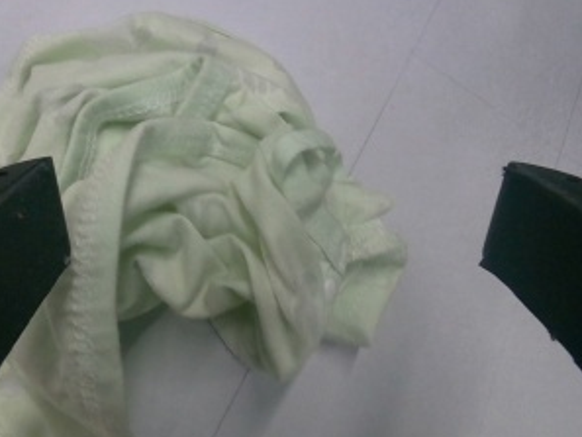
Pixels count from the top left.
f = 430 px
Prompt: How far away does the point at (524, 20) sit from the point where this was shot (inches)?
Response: 9.9

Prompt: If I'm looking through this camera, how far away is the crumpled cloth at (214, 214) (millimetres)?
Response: 123

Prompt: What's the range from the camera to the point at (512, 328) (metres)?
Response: 0.188

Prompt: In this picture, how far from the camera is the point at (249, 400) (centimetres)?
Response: 14.5

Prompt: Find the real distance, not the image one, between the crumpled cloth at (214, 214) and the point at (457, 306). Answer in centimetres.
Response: 11.4

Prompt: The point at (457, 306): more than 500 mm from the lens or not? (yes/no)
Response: no

